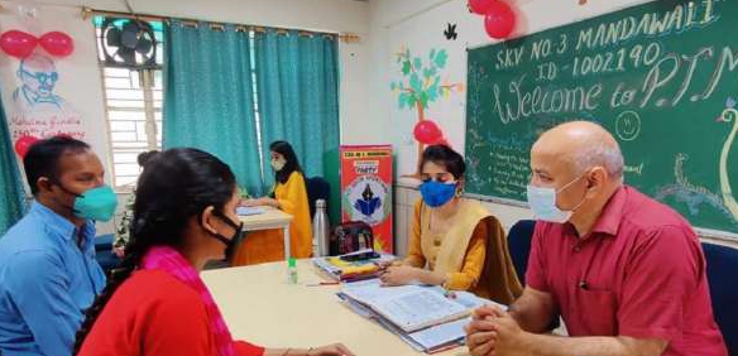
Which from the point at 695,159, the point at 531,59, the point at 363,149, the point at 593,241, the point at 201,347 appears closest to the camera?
the point at 201,347

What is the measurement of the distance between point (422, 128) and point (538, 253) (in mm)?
2487

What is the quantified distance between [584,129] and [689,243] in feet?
1.21

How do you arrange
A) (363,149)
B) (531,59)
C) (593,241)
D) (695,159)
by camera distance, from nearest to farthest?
(593,241)
(695,159)
(531,59)
(363,149)

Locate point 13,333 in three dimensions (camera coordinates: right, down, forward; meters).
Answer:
(-1.02, 0.45, 1.25)

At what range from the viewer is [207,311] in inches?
32.7

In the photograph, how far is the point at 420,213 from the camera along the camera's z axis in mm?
2093

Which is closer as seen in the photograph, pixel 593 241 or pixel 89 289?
pixel 593 241

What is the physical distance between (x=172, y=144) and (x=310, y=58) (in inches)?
63.2

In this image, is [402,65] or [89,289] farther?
[402,65]

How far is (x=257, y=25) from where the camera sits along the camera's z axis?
4200 mm

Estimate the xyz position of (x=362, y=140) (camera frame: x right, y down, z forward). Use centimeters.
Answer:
(-7, -43, 482)

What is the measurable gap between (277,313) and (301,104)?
3290mm

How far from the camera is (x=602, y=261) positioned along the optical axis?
3.66 ft

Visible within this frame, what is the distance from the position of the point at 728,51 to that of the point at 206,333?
225 centimetres

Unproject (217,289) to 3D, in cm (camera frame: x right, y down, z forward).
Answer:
(-58, 43, 164)

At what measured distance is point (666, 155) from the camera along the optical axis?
200 cm

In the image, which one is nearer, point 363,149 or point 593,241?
point 593,241

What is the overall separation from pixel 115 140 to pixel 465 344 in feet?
12.9

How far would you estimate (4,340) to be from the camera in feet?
4.09

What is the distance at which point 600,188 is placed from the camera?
1.13 m

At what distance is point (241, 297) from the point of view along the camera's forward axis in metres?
1.57

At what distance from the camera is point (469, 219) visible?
183 cm
